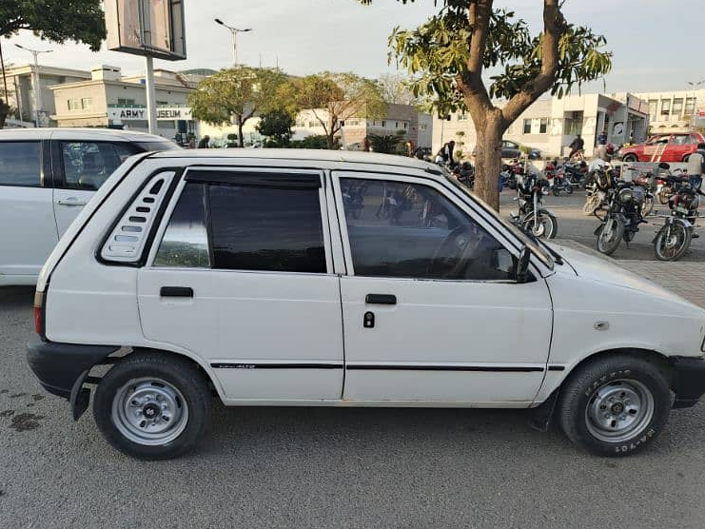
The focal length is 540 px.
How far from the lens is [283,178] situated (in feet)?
10.1

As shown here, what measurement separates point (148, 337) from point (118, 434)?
631 mm

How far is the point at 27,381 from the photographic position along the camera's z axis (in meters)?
4.29

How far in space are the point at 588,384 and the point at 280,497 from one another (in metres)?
1.85

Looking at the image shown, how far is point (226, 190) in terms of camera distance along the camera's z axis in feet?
10.1

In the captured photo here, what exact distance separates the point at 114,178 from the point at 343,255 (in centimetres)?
142

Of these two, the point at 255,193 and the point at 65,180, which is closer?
the point at 255,193

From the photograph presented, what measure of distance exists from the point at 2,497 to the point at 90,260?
1.33 m

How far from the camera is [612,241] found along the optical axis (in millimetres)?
8951

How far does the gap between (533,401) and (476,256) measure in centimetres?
93

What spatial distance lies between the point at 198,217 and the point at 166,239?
0.21 m

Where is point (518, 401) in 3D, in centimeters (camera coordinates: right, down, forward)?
(98, 81, 321)

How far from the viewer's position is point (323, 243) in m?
3.05

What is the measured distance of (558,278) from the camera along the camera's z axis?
3097 mm

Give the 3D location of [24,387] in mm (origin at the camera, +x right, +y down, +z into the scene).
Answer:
(-2533, 950, 4177)

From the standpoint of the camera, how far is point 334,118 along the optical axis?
41414mm

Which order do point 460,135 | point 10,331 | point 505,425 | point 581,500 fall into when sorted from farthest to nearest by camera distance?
point 460,135, point 10,331, point 505,425, point 581,500

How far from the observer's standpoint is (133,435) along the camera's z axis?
3.17 meters

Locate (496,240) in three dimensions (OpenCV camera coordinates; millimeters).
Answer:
(815, -138, 3094)

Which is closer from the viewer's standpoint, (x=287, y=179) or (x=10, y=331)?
(x=287, y=179)

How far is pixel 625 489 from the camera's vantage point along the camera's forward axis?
302cm

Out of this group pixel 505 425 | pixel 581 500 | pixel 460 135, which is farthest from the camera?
pixel 460 135

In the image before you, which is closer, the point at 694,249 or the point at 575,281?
the point at 575,281
